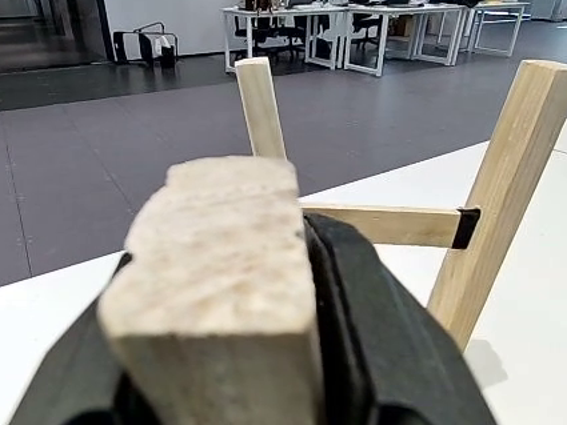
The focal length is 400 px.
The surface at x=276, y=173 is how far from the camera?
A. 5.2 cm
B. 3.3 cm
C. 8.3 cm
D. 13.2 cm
C.
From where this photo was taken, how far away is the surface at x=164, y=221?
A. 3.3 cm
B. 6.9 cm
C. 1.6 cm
B.
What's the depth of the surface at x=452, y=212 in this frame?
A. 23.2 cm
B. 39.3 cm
A.
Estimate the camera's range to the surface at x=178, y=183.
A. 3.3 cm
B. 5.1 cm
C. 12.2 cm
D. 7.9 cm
D.
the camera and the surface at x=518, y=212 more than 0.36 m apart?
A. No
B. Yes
A.
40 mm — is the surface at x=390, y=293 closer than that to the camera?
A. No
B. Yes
A.
